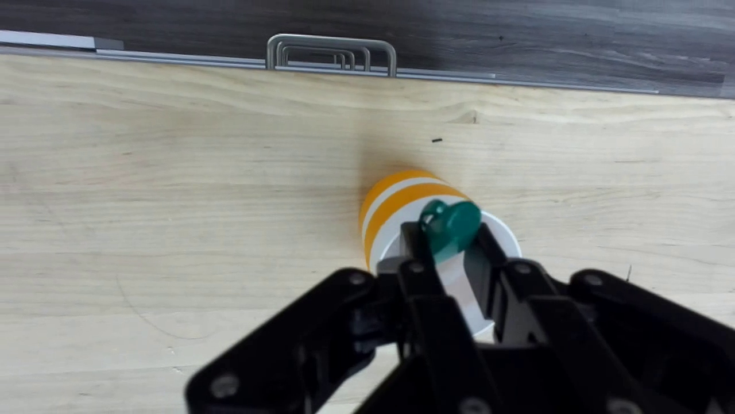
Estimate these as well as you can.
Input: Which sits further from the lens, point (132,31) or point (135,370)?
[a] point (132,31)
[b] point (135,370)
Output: [a]
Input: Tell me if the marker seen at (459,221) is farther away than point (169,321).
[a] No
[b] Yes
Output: [a]
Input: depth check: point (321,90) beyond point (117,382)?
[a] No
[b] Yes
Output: [a]
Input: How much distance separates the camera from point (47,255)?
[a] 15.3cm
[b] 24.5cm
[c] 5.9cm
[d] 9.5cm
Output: [b]
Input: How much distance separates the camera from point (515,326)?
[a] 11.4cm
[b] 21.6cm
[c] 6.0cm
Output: [a]
